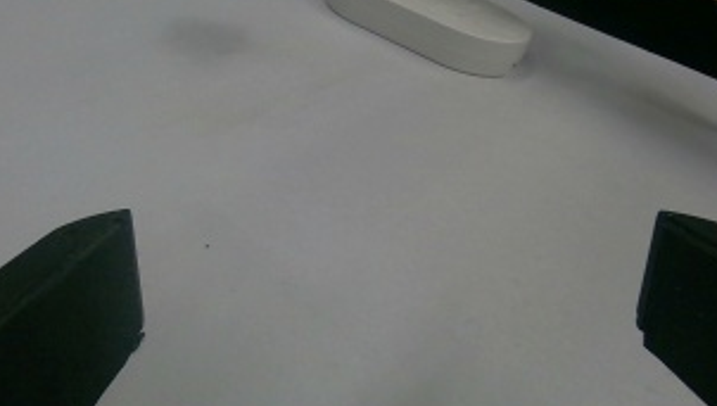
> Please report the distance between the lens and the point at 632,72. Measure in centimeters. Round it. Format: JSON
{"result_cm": 48}
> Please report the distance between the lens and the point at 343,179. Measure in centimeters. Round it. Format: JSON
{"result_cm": 26}
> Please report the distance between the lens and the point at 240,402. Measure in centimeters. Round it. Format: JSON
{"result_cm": 16}
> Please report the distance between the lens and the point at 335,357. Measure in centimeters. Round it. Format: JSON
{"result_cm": 19}
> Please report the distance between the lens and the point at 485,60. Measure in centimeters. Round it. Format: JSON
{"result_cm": 38}
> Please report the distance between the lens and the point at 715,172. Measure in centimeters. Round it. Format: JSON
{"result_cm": 37}
